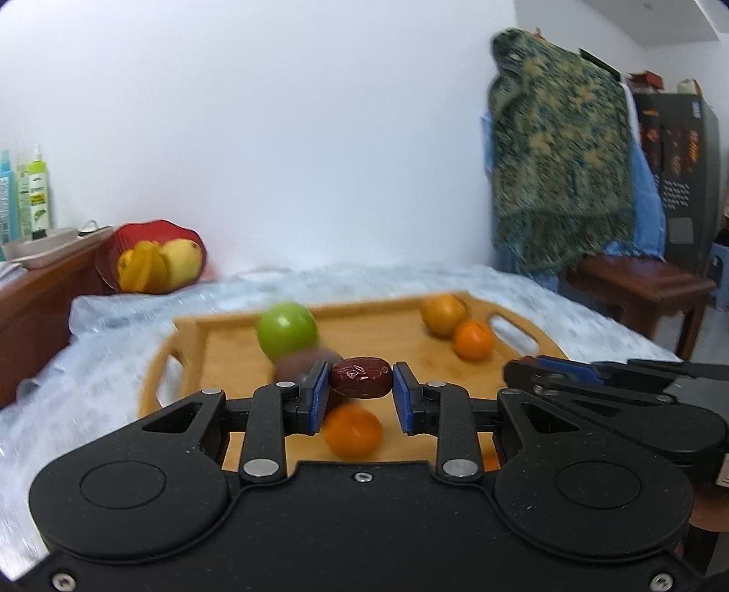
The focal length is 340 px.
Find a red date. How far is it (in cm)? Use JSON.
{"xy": [353, 377], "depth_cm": 14.3}
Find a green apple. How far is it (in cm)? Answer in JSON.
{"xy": [287, 329], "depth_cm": 30.0}
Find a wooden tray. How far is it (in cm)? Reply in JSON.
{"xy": [218, 352], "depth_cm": 32.9}
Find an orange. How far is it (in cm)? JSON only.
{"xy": [350, 430], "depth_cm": 20.3}
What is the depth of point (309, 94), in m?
0.658
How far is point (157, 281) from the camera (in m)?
0.479
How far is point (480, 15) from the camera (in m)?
0.679
